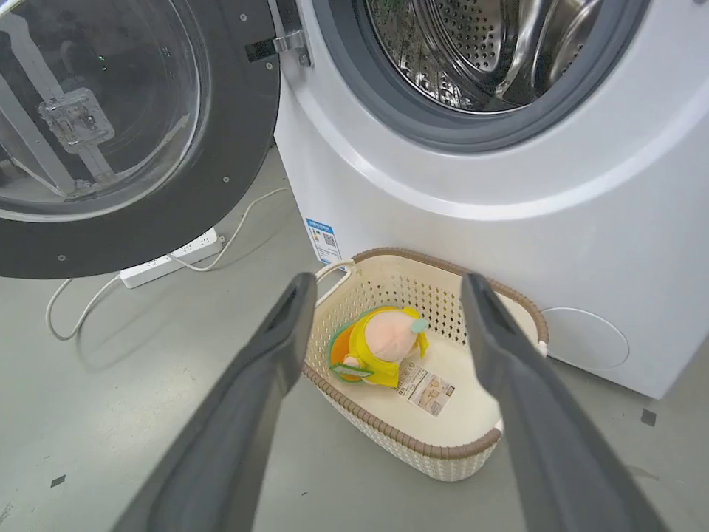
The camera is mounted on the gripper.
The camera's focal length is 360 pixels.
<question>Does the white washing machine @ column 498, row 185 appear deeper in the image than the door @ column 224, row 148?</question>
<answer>no</answer>
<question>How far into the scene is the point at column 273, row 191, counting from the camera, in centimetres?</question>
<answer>Roughly 114.0 centimetres.</answer>
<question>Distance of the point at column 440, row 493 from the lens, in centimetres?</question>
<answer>43.5 centimetres or so.</answer>
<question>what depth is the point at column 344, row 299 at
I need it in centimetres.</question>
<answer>Close to 56.0 centimetres.</answer>
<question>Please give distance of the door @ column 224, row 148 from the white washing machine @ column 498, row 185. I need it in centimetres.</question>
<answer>Looks like 34.1 centimetres.</answer>
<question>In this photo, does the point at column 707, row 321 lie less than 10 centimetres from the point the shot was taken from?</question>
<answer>no</answer>
